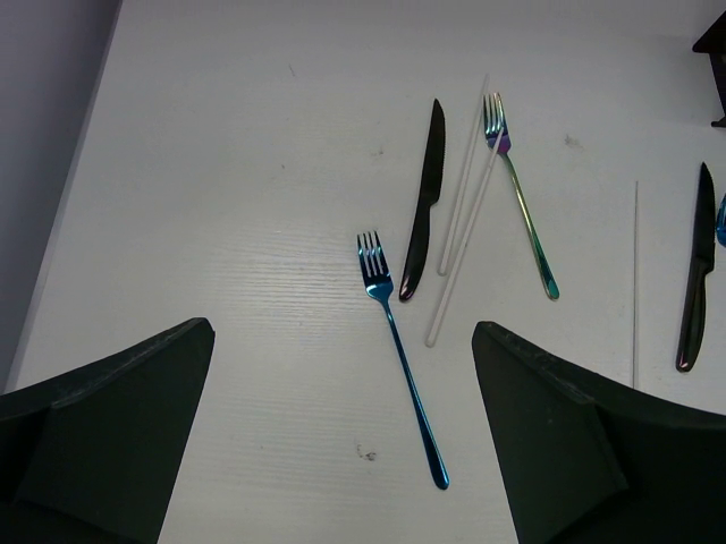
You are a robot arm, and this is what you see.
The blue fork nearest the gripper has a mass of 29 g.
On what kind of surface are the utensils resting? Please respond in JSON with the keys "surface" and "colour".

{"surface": "flat tabletop with a faint grain and a few marks", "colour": "white"}

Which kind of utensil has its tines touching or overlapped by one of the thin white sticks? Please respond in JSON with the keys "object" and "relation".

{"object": "fork with a multicoloured finish", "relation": "next to and partly under a thin white stick"}

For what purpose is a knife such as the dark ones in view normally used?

It is normally used for cutting food.

Give the depth of the black knife at pixel (422, 204) relative to the camera. [mm]

408

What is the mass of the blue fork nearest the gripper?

29 g

From the camera's point of view, is the spot at pixel (270, 333) more than 600 mm away? (yes/no)

no

